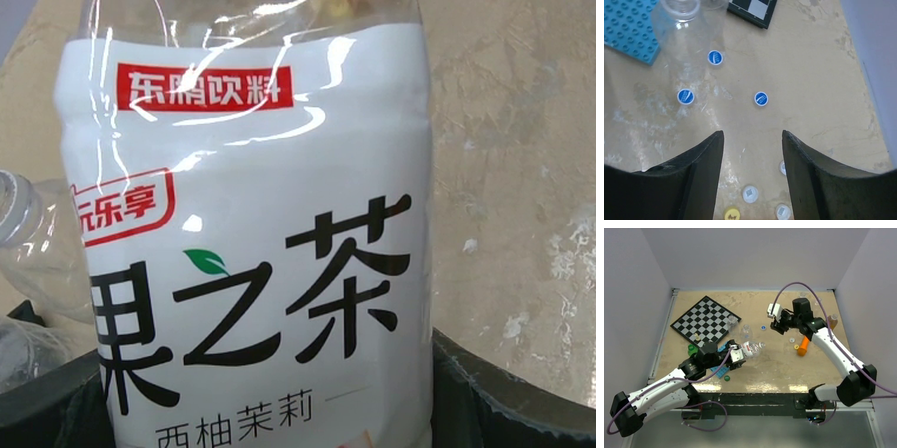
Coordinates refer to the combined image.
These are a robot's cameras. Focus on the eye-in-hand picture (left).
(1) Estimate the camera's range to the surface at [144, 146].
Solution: 2.8 inches.
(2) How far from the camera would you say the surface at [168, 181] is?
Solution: 2.8 inches.
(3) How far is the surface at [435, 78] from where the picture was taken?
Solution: 14.3 inches.
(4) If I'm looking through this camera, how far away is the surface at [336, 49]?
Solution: 2.9 inches.
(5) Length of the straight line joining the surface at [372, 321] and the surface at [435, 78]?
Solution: 12.9 inches.
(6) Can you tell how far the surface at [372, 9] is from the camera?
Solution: 3.0 inches.
